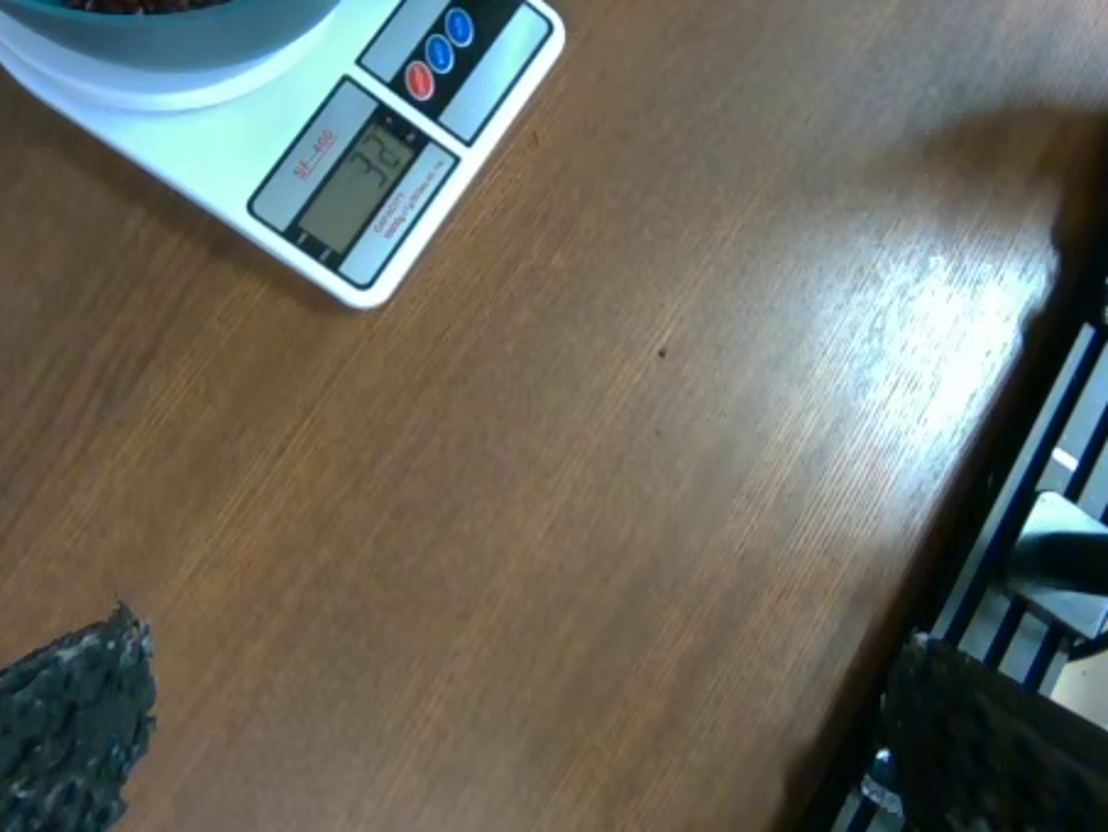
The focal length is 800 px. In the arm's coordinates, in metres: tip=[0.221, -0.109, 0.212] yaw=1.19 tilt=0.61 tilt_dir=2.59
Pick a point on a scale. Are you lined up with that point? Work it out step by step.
Scale: at (326, 143)
Going straight down, the gripper lands at: (463, 556)
Gap right in the image: about -0.057 m
Gap up in the image: about 0.159 m
Image right, in the arm's axes = (cos(yaw), sin(yaw)) = (cos(1.19), sin(1.19)) = (0.372, 0.928)
Image up, in the arm's axes = (-sin(yaw), cos(yaw)) = (-0.928, 0.372)
Move = gap right * image right + gap up * image up = -0.057 * (0.372, 0.928) + 0.159 * (-0.928, 0.372) = (-0.169, 0.006) m
Goal = tip + move = (0.221, -0.109) + (-0.169, 0.006) = (0.052, -0.103) m
Length of the move = sqrt((-0.169)^2 + 0.006^2) = 0.169 m
Lined up (within 0.02 m)? 0.169 >= 0.02, so no
